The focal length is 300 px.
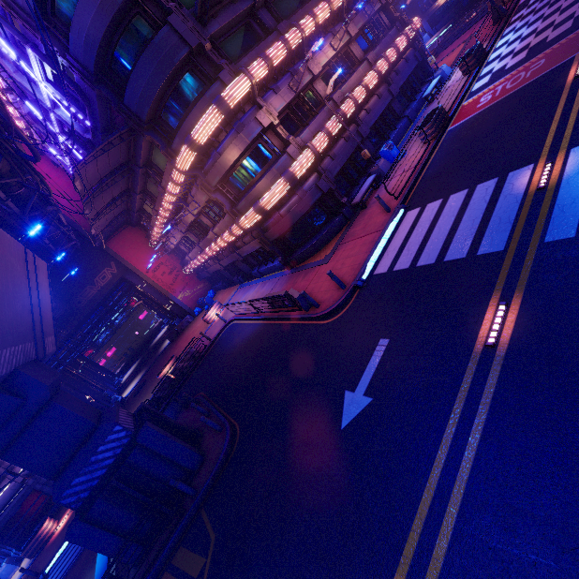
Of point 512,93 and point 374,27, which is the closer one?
point 512,93

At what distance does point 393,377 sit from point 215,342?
57.7 ft

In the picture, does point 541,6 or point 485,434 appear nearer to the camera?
point 485,434

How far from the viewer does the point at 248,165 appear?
16967 millimetres

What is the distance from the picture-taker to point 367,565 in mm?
5530

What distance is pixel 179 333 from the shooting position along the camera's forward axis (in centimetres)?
3706

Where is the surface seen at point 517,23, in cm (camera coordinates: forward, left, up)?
(1981, -1508, 1756)

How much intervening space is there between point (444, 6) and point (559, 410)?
58160mm

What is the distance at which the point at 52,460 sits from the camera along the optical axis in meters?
10.6

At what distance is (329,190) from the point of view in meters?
17.8

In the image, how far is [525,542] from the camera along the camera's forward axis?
4.25 m

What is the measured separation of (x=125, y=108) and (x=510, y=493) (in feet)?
68.6

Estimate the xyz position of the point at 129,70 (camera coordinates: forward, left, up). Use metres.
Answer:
(15.16, 8.04, 11.02)

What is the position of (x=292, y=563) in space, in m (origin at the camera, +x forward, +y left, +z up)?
(6.64, -0.08, -6.09)

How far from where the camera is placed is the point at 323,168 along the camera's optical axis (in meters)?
17.7

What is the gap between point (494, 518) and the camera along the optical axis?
467 centimetres

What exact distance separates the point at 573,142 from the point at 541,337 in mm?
6863

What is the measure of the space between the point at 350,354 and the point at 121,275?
32786 millimetres

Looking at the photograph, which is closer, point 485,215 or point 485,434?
point 485,434

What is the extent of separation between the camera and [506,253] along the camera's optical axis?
26.0ft

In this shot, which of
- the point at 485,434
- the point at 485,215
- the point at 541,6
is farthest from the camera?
the point at 541,6

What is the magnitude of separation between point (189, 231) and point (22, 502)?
2497cm

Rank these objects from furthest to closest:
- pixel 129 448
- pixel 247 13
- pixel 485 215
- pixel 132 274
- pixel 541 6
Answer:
pixel 132 274
pixel 541 6
pixel 247 13
pixel 129 448
pixel 485 215
